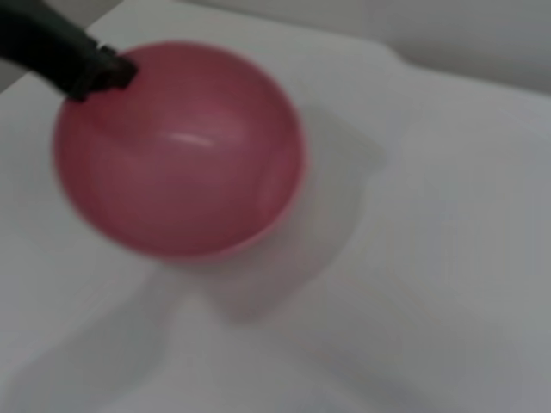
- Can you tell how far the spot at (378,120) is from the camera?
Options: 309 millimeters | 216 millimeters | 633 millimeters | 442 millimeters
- 442 millimeters
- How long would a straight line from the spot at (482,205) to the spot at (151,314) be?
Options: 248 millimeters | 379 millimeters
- 248 millimeters
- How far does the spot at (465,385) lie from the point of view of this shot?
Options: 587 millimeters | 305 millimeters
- 305 millimeters
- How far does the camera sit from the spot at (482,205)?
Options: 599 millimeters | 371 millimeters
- 371 millimeters
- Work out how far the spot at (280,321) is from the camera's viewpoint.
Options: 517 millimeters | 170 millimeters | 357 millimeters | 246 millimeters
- 357 millimeters
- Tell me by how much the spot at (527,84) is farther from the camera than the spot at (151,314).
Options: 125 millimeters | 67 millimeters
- 67 millimeters
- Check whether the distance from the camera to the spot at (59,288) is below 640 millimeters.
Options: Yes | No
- Yes
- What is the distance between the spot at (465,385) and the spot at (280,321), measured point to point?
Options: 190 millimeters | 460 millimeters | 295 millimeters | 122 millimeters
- 122 millimeters
